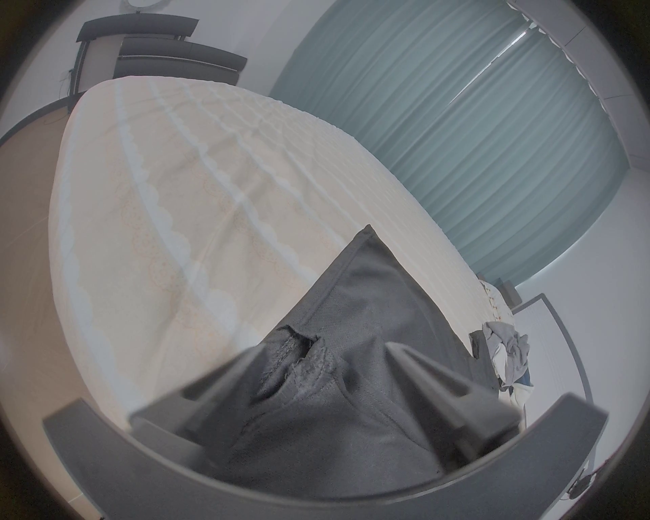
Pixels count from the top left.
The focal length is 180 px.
(1) Out of the spot at pixel column 470, row 228 and the spot at pixel column 299, row 104, which one is the farther away?
Solution: the spot at pixel column 299, row 104
(2) At what distance from the camera does the spot at pixel column 367, row 224 appear?
Solution: 295 mm
(3) Under 66 mm from the camera, the spot at pixel column 300, row 298? (yes/no)
Solution: no
